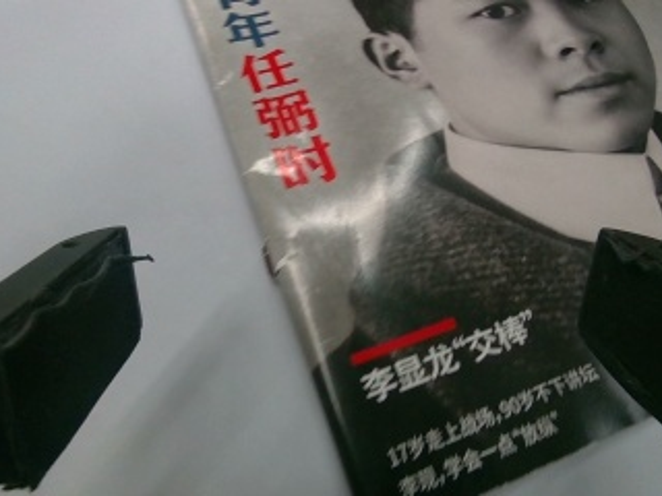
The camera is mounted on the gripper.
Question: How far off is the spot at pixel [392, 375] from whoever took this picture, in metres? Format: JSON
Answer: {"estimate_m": 0.120}

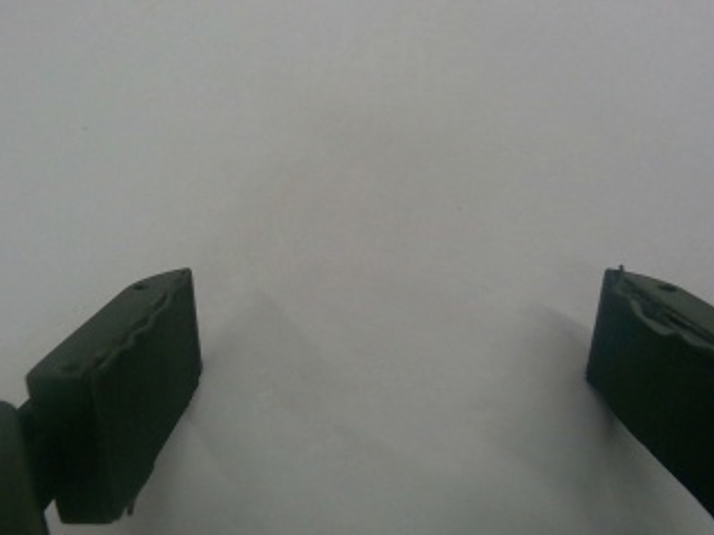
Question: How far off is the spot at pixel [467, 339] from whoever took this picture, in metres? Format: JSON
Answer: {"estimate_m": 0.105}

